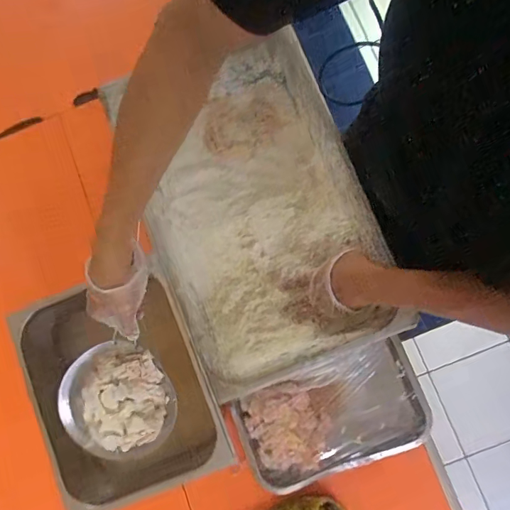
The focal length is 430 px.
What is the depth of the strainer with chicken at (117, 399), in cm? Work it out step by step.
Endpoints: (115, 337), (115, 461)
Actual span ≈ 18.1 cm
Span in the image = 461 − 337 = 124 px
Depth = focal length × actual span / span in the image = 430 × 18.1 / 124 = 62.8 cm
